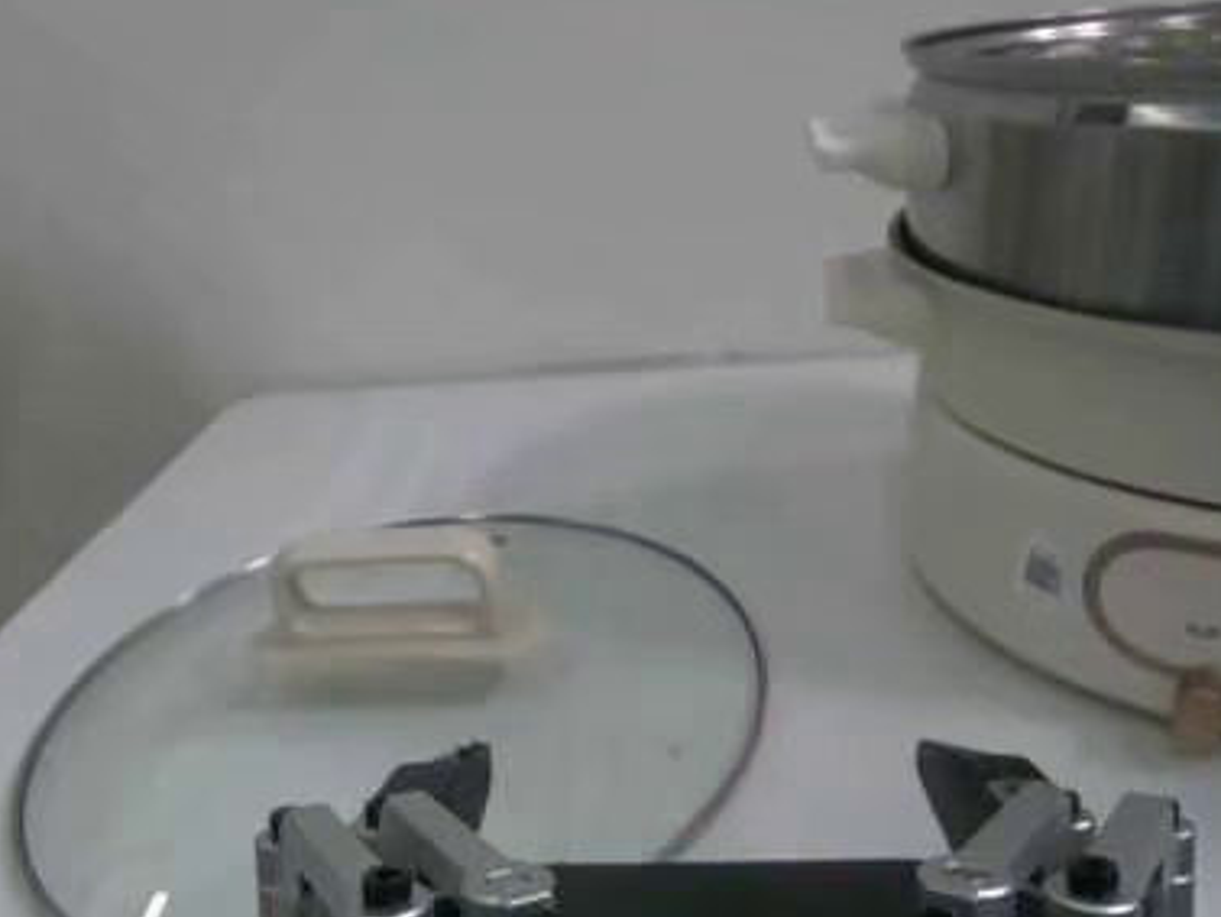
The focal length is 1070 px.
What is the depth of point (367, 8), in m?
0.656
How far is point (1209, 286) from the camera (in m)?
0.296
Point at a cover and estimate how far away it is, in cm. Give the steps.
Pixel: (383, 717)
Edge pixels: (17, 842), (748, 616)
Span in pixels = sqrt((748 - 17)**2 + (842 - 616)**2) = 765 px
Real span ~ 28.3 cm
Depth = focal length * real span / span in pixels = 1070 * 28.3 / 765 = 39.6 cm
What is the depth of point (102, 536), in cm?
57.8
